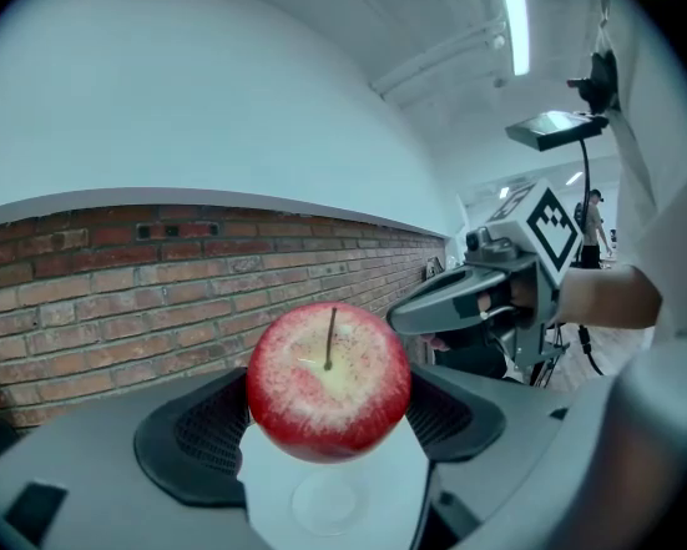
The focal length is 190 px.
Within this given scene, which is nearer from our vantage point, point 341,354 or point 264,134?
point 341,354

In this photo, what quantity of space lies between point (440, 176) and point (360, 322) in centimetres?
340.4

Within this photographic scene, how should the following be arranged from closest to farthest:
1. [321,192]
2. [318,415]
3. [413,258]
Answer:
[318,415]
[321,192]
[413,258]

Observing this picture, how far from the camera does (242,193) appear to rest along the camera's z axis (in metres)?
0.41

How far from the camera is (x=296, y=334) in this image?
71 mm

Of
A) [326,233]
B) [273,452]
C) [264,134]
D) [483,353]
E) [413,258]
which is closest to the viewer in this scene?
[273,452]

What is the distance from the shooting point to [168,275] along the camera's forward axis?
0.36 meters

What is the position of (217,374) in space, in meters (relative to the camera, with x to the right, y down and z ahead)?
(-0.049, 0.039, 0.059)

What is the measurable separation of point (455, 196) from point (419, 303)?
3199mm

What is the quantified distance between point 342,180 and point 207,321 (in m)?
0.70

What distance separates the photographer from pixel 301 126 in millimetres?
589

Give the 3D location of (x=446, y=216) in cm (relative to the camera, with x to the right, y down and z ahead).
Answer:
(156.7, -88.7, 261.6)

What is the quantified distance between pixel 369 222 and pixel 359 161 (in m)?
0.32

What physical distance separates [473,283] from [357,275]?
31.81 inches

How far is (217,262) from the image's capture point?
1.520 feet

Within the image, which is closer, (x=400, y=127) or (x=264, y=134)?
(x=264, y=134)

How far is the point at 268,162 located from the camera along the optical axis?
1.555ft

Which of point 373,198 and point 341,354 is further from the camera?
point 373,198

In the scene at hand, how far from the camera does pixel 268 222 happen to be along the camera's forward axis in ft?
1.98

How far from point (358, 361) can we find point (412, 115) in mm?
3090

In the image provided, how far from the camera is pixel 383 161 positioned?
3.609 ft

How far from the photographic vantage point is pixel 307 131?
0.61 metres

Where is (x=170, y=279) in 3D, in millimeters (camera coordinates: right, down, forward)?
(-434, 9, 361)
